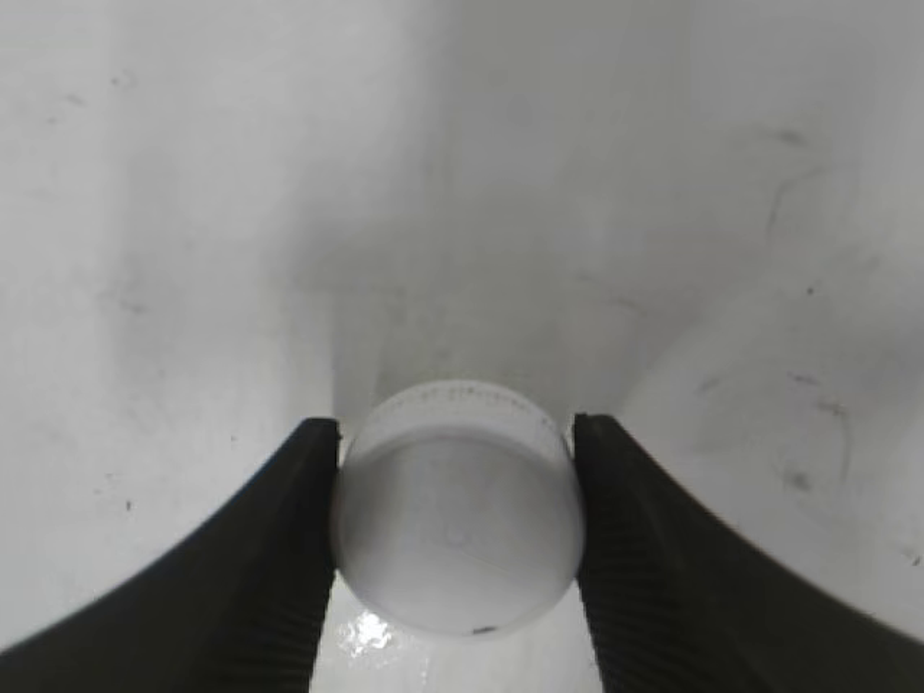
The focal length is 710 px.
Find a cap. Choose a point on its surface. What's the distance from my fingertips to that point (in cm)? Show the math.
Where the fingertips would meet: at (458, 468), depth ≈ 12.1 cm
Cap: at (456, 524), depth ≈ 10.3 cm
Forward = object depth - fingertip depth = 10.3 - 12.1 = -1.8 cm
Right of the fingertips ≈ 0.0 cm
Down from the fingertips ≈ 0.4 cm
Total distance = √(forward² + right² + down²) = √((-1.8)² + 0.0² + 0.4²) = 1.8 cm
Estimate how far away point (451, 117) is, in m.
0.113
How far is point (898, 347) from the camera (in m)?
0.123
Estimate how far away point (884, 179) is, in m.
0.114
